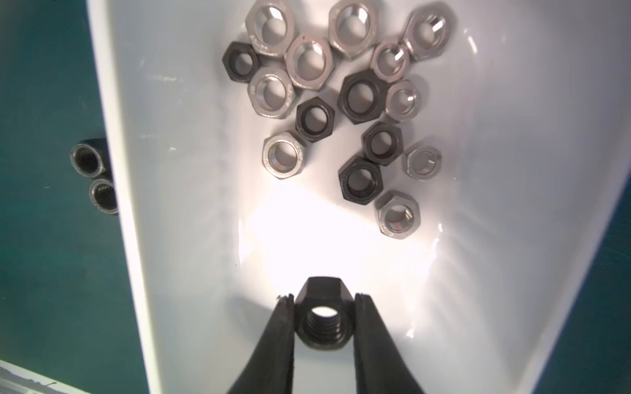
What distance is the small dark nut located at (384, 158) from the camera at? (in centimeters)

Its depth is about 12.4 centimeters.

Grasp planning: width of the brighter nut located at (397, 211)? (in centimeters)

About 2.5 centimeters across.

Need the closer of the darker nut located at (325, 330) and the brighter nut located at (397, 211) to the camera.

The darker nut is closer.

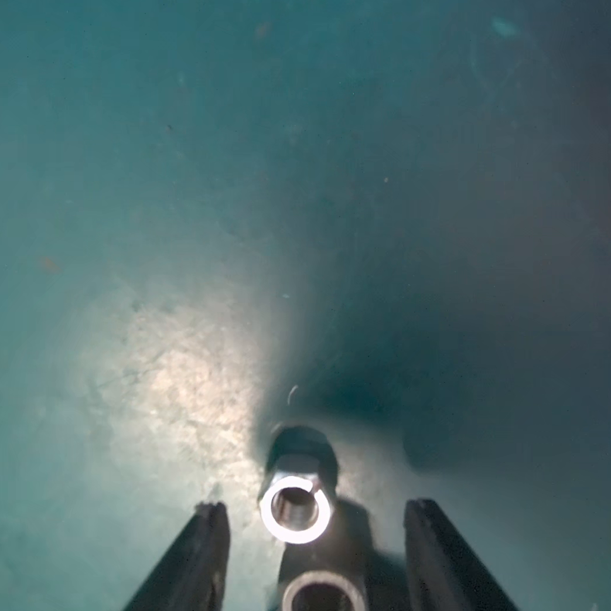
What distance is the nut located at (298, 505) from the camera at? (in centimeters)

Its depth is about 11.0 centimeters.

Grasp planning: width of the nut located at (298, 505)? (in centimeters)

About 1.9 centimeters across.

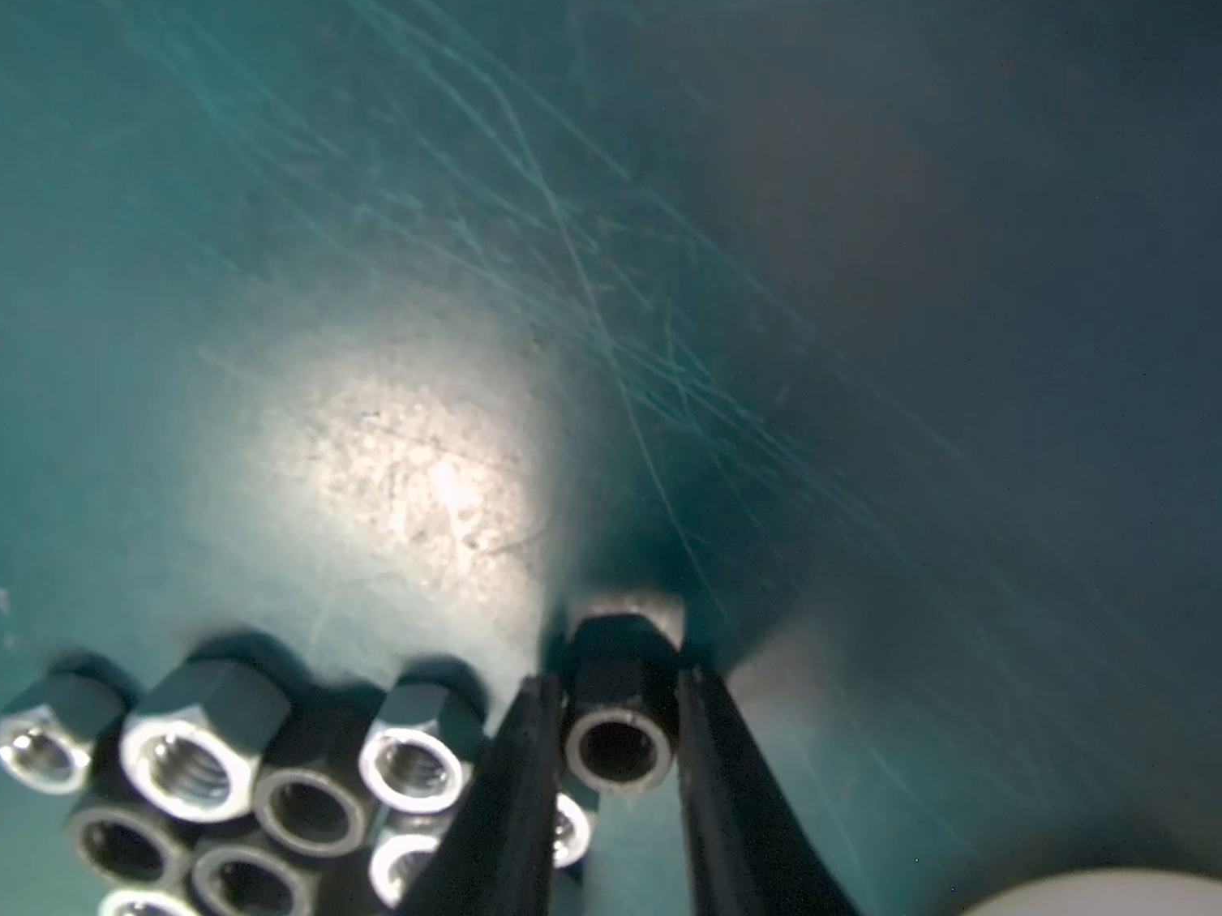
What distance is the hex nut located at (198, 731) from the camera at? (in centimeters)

Its depth is about 9.4 centimeters.

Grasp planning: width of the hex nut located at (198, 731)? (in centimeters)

About 2.4 centimeters across.

